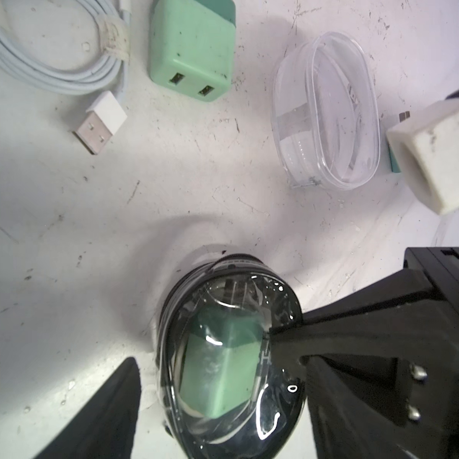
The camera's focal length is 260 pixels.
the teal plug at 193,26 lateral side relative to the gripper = left
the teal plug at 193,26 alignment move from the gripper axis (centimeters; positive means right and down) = (-2, -11)
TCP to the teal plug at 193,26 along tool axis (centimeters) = 9
